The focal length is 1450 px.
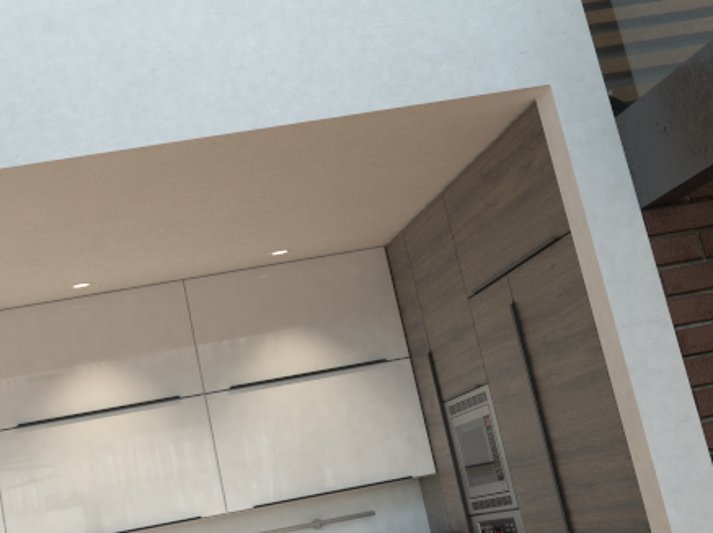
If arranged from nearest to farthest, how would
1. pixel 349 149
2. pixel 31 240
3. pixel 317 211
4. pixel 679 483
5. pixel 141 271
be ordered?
pixel 679 483 < pixel 349 149 < pixel 31 240 < pixel 317 211 < pixel 141 271

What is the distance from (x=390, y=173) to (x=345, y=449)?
1.52 metres

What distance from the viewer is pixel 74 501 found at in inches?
223

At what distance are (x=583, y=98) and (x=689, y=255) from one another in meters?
0.52

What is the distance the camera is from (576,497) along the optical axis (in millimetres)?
4562

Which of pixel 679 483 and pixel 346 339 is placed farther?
pixel 346 339

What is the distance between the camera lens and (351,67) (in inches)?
159

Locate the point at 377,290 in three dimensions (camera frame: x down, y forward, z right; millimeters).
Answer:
(98, 6097, 84)

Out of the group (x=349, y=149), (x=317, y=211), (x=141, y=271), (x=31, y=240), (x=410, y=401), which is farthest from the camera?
(x=410, y=401)

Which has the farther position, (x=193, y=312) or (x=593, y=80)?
(x=193, y=312)

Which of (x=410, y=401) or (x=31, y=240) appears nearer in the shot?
(x=31, y=240)

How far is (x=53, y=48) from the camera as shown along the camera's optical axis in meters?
3.88

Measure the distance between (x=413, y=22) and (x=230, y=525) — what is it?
8.99 feet

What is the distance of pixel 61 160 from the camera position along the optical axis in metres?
3.83

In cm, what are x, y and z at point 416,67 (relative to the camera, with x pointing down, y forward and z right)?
(-56, 408, 17)

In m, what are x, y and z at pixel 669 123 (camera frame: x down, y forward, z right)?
(-0.38, 3.86, 0.81)

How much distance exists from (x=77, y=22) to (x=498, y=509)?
7.96 feet

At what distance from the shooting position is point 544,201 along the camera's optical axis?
436 centimetres

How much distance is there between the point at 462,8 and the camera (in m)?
4.15

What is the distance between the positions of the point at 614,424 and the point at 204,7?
1.62 metres

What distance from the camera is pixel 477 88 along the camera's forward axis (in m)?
4.10

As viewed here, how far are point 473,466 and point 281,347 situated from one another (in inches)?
47.8

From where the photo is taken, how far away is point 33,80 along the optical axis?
3.84 metres
